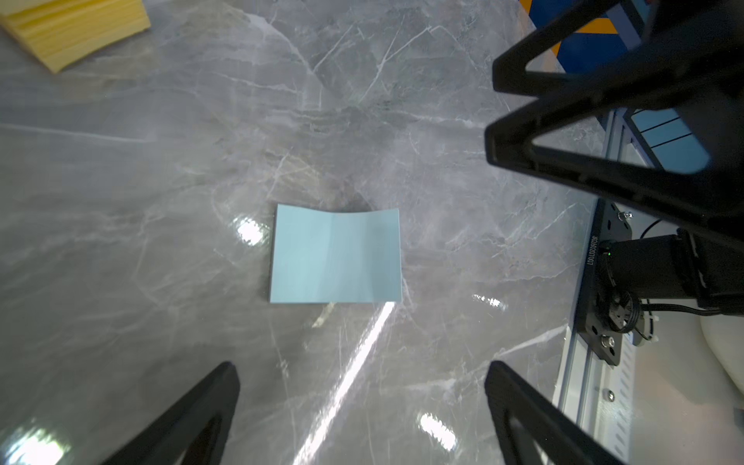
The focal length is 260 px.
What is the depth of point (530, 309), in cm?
24.7
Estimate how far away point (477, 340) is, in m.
0.21
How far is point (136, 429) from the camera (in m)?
0.11
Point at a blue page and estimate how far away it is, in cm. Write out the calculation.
Location: (337, 252)
Opposite edges: (273, 253), (400, 253)
Span in pixels = 400 − 273 = 127 px
Real span ≈ 7.9 cm
Distance = focal length × real span ÷ span in pixels = 260 × 7.9 ÷ 127 = 16.2 cm
